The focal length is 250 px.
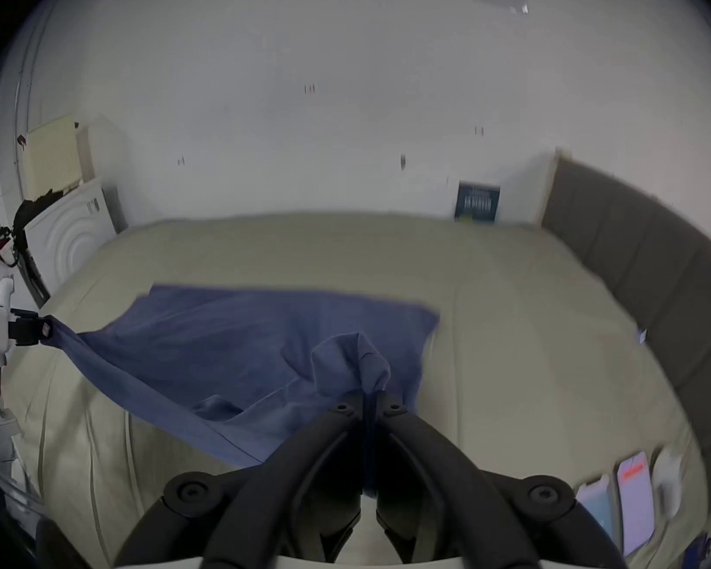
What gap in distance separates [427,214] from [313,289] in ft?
2.152

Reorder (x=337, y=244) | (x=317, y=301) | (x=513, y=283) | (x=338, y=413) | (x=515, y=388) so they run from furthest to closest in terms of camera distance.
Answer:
(x=337, y=244)
(x=513, y=283)
(x=317, y=301)
(x=515, y=388)
(x=338, y=413)

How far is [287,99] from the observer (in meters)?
0.718

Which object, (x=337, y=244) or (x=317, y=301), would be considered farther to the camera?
(x=337, y=244)

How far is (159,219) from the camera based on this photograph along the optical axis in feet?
3.470

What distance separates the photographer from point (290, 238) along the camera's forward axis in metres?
0.676

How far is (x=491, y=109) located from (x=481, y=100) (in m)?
0.047

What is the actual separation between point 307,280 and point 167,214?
1.105 meters

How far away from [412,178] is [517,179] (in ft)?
1.397

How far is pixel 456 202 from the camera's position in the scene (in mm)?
884

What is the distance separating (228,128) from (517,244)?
1121 mm

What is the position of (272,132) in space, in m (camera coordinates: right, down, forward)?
(-0.321, -0.572, 0.795)

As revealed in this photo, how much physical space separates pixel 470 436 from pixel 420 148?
34.35 inches

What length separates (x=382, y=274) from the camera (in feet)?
1.675

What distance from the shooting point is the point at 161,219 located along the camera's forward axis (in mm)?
965

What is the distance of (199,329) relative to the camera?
14.01 inches

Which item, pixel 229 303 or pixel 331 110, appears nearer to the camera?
pixel 229 303

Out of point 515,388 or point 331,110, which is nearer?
point 515,388

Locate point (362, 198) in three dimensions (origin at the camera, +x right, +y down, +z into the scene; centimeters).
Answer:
(2.2, -33.3, 92.5)

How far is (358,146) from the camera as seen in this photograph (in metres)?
0.808

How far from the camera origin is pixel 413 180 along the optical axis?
86.0cm

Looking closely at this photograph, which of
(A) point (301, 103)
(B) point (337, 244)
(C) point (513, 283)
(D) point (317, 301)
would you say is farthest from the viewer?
(A) point (301, 103)

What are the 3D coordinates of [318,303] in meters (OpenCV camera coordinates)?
(-0.061, 0.031, 0.405)
